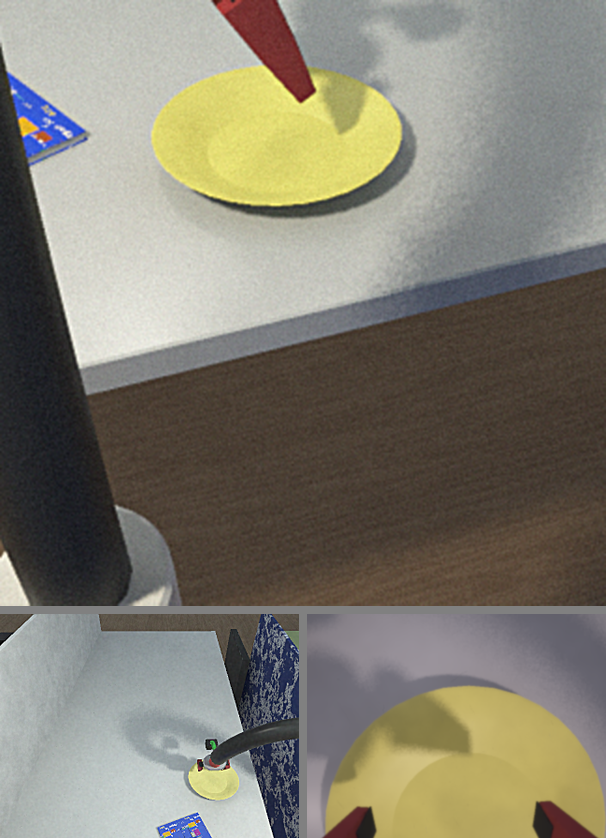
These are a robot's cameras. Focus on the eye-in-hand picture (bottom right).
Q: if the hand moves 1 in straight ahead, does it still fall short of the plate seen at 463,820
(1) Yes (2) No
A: (1) Yes
